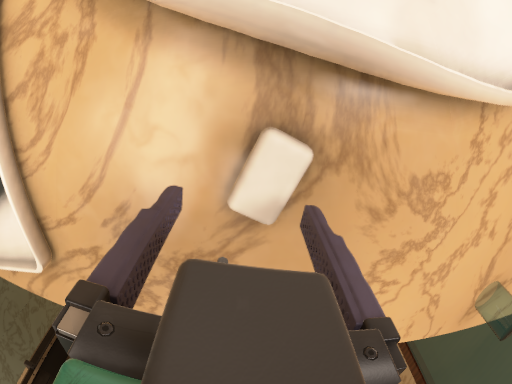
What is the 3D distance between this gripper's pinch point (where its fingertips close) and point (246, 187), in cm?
3.2

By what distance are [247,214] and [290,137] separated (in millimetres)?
70

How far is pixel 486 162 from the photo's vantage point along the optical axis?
0.214 meters

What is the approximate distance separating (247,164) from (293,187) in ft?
0.132

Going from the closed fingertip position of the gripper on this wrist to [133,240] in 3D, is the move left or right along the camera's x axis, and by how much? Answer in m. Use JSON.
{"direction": "left", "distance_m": 0.043}

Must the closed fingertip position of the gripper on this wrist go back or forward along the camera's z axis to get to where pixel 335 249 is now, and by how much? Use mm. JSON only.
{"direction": "back", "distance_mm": 49}

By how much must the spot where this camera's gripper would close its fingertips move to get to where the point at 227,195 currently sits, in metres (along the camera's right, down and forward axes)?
(-0.016, -0.007, 0.055)

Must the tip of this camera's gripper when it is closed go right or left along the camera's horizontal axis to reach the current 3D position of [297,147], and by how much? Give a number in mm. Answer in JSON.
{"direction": "right", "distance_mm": 40}

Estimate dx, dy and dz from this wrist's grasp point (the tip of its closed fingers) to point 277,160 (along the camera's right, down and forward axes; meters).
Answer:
(0.025, -0.034, 0.021)

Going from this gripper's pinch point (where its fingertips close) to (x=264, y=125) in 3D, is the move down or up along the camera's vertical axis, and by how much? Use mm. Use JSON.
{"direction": "up", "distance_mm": 64}

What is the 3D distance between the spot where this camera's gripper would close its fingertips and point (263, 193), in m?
0.035

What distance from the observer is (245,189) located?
0.197 m

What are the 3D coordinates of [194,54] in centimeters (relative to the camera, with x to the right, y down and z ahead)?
(-4.8, -10.8, 17.7)

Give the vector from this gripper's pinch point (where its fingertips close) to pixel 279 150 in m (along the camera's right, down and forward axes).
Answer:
(0.026, -0.041, 0.018)

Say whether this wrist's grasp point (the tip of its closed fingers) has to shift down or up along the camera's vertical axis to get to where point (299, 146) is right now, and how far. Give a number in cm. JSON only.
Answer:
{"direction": "up", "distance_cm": 4.4}

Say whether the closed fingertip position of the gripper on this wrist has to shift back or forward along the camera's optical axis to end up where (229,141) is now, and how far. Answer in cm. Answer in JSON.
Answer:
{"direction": "forward", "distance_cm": 3.7}

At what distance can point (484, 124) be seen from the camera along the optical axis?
0.645 ft

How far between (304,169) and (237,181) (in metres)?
0.053

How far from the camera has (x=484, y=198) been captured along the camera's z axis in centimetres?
23.2

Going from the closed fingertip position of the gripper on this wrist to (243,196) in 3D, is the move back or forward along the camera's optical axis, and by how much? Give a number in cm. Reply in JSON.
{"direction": "forward", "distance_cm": 3.1}
